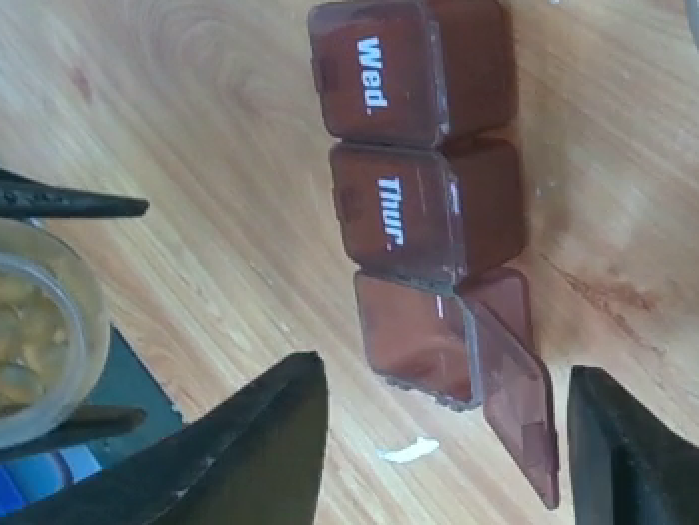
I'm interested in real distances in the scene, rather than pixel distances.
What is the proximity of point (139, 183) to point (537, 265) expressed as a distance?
20.5cm

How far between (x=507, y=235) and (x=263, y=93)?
10.5 centimetres

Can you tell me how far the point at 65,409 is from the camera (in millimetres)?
176

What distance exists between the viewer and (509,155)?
17.5 centimetres

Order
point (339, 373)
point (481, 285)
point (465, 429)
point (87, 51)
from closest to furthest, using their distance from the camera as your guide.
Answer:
1. point (481, 285)
2. point (465, 429)
3. point (339, 373)
4. point (87, 51)

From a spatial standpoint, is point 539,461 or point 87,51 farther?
point 87,51

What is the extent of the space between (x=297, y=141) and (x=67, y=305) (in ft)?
0.30

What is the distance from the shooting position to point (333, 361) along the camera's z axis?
0.27m

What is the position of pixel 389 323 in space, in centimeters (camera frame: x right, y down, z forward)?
(1.0, 1.4, 19.6)

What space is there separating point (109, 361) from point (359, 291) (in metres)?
0.26

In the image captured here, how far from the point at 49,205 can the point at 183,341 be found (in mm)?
146

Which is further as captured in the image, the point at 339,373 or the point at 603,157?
the point at 339,373

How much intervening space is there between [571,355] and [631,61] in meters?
0.07

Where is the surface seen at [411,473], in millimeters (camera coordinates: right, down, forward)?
(19, 62, 251)

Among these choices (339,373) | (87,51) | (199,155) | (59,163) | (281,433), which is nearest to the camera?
(281,433)

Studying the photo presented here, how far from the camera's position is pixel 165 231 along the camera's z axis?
0.34 metres

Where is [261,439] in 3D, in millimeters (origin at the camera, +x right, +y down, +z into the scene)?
(-11, 22, 111)

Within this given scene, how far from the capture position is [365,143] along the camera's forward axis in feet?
0.60

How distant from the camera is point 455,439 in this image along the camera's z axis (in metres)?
0.23

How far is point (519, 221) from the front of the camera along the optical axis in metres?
0.18

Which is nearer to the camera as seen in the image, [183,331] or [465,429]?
[465,429]

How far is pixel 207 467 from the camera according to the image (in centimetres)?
9.7

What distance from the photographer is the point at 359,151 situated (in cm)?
18.4
